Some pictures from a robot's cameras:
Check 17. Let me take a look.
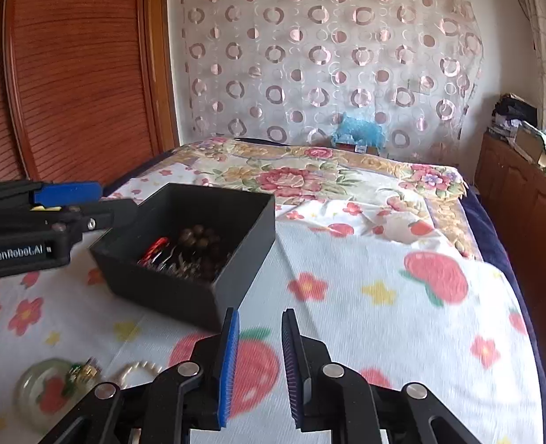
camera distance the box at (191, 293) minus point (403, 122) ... -1568mm
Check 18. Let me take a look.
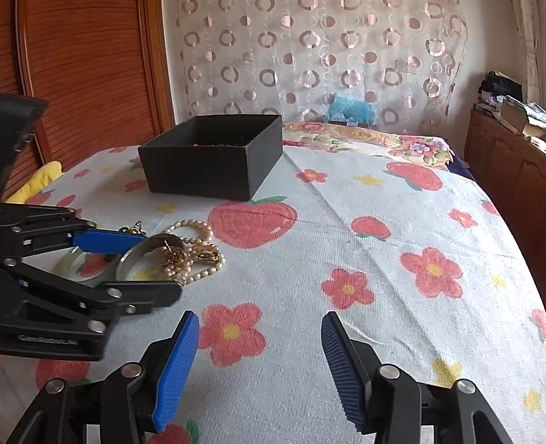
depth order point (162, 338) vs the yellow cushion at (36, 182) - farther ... the yellow cushion at (36, 182)
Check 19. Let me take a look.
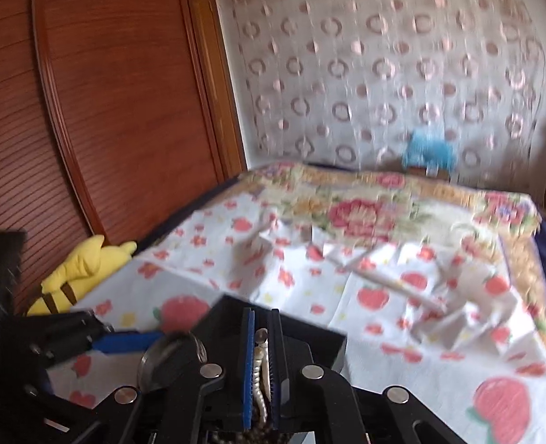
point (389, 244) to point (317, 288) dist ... 301mm
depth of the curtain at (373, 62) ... 1531mm
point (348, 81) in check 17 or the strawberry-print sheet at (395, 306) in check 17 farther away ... point (348, 81) in check 17
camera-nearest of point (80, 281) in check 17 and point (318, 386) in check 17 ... point (318, 386) in check 17
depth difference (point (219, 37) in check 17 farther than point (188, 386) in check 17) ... 1691mm
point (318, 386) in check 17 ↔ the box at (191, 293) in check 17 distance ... 124mm
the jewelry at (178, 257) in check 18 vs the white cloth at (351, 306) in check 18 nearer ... the white cloth
